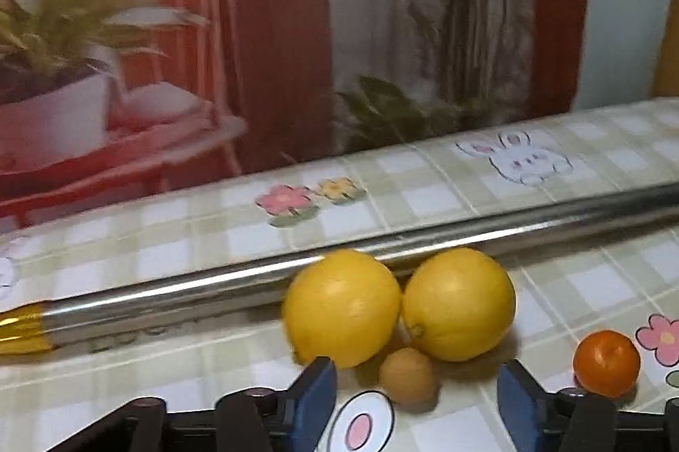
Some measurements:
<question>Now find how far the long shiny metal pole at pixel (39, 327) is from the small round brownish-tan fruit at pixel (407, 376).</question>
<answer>roughly 21.5 cm</answer>
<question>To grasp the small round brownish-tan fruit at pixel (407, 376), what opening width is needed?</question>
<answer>Something like 2.6 cm.</answer>
